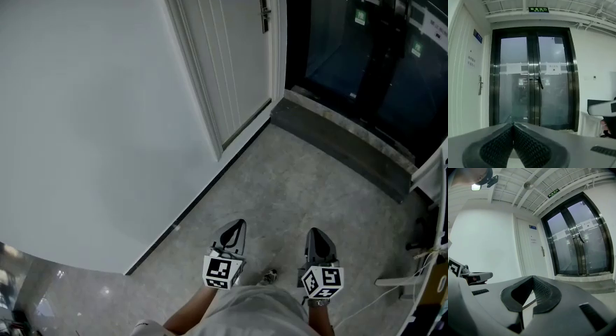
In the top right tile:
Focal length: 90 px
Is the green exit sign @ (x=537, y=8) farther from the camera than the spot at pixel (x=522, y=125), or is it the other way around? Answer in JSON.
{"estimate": "green exit sign @ (x=537, y=8)"}

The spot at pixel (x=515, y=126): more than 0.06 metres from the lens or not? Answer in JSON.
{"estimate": true}

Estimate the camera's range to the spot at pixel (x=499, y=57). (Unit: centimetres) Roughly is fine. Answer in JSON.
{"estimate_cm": 184}

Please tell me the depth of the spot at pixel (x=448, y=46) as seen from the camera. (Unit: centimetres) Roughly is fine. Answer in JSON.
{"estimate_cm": 55}

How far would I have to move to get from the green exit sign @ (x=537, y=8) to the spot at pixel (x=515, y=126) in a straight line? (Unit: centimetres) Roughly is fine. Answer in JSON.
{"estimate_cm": 166}

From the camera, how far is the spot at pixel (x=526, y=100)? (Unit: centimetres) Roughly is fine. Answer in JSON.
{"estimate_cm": 181}

